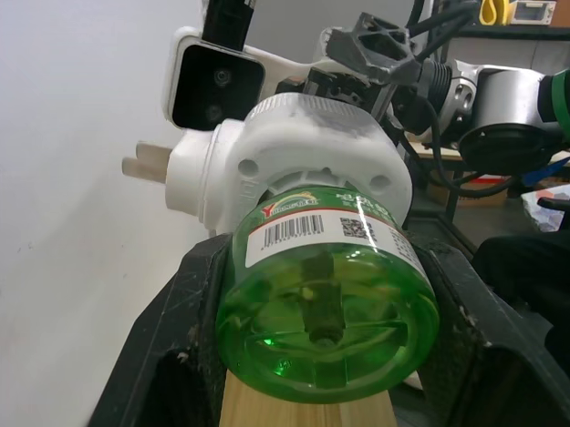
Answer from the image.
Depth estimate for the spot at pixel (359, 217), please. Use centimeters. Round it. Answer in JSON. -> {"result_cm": 7}
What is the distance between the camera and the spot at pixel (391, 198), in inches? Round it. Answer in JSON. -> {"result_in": 4}
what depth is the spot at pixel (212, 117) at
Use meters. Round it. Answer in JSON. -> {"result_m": 0.16}
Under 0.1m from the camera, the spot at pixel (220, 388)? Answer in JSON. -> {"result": true}
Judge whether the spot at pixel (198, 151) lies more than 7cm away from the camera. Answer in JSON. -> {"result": true}
